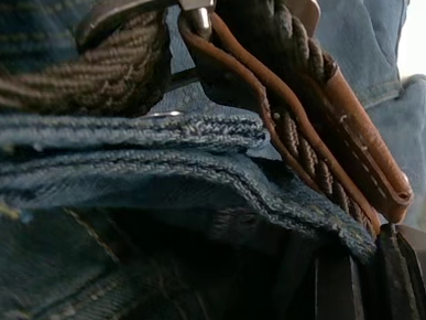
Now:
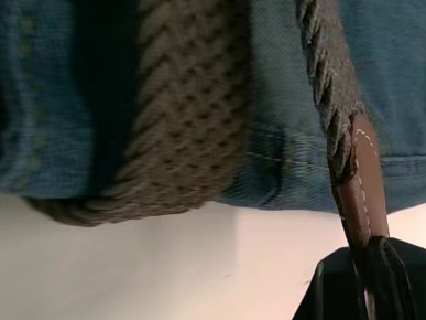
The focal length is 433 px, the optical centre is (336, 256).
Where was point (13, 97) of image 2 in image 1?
out of view
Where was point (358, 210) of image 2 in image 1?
moved
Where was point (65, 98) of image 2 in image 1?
out of view
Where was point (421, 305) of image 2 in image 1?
on the gripper
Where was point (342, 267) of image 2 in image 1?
on the gripper
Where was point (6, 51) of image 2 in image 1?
out of view
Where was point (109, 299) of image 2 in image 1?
out of view
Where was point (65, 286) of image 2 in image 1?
out of view
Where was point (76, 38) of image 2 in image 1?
out of view
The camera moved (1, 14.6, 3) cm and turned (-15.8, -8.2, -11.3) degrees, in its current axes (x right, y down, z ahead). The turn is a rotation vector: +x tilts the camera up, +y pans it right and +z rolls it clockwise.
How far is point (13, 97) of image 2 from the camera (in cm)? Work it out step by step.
Same point in image 1: out of view, so can't triangulate
Estimated depth ≈ 8.9 cm
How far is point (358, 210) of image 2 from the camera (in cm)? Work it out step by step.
Same point in image 1: it moved, so can't triangulate
Estimated depth ≈ 8.5 cm
